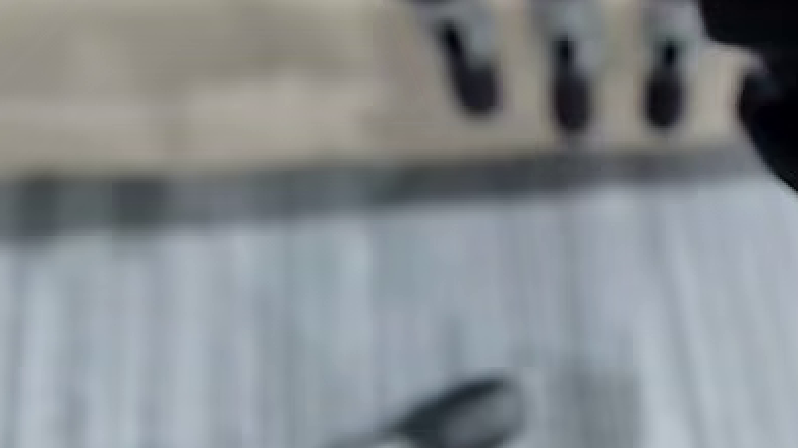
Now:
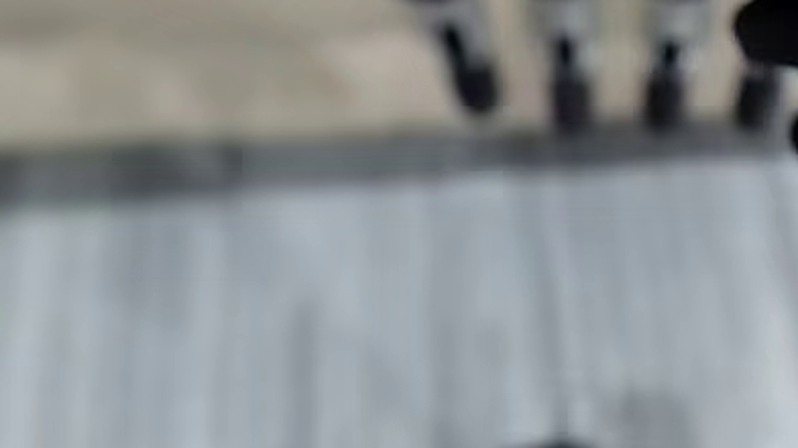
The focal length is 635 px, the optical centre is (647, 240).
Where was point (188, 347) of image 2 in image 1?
[351, 373]
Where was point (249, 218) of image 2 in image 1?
[395, 244]
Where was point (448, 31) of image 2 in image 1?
on the gripper
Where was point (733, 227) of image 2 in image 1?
out of view
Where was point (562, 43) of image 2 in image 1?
on the gripper
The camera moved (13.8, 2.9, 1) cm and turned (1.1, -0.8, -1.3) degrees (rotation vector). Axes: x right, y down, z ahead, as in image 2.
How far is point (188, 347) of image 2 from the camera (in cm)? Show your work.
In image 1: (351, 373)
Lens distortion: small
Corrected for the turn = (351, 373) rotated by (-1.1, 0.8, 1.3) degrees = (357, 378)
Parallax in x = 357 - 188 = 169 px
Pixels from centre = 357 - 647 = -290 px
Depth = (focal length * move right - pixels from centre * move ahead) / parallax = (635 * 13.8 - (-290) * 1) / 169 = (8763 - (-290)) / 169 = 9053 / 169 = 53.6 cm
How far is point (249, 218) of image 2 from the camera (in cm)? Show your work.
In image 1: (395, 244)
Lens distortion: small
Corrected for the turn = (395, 244) rotated by (-1.1, 0.8, 1.3) degrees = (405, 251)
Parallax in x = 405 - 249 = 156 px
Pixels from centre = 405 - 647 = -242 px
Depth = (focal length * move right - pixels from centre * move ahead) / parallax = (635 * 13.8 - (-242) * 1) / 156 = (8763 - (-242)) / 156 = 9005 / 156 = 57.7 cm
